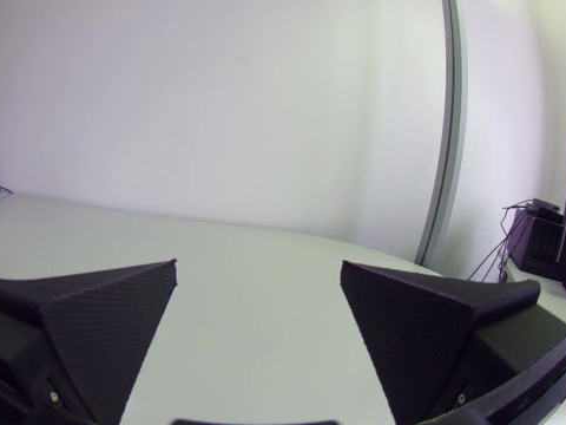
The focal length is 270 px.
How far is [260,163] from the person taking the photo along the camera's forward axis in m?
0.76

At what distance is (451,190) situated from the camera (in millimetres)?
603

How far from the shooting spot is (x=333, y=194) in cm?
82.4

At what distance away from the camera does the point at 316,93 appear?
733 mm

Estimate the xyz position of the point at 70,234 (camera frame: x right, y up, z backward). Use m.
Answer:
(-0.496, -0.059, -0.484)

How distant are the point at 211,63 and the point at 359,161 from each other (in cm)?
53.3

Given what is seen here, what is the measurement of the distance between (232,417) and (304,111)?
739mm

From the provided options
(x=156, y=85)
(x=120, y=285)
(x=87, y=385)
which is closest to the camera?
(x=87, y=385)

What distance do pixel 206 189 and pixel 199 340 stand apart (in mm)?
525

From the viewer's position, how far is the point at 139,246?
52.3 centimetres

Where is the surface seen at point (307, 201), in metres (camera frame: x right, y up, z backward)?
(0.074, 0.034, -0.817)

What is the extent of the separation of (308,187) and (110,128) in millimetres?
637

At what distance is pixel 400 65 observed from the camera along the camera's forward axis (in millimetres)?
741

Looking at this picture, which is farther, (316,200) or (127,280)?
(316,200)

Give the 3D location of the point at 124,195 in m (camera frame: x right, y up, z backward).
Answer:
(-0.486, 0.048, -0.723)

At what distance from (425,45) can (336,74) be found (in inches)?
15.72

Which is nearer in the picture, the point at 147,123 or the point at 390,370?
the point at 390,370

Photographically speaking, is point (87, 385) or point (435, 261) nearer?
point (87, 385)

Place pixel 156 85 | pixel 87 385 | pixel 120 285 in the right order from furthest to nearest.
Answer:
pixel 156 85 > pixel 120 285 > pixel 87 385

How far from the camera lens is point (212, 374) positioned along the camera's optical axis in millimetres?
252

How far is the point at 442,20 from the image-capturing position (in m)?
0.71

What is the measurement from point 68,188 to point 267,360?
833 mm

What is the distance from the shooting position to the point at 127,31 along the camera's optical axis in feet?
1.91
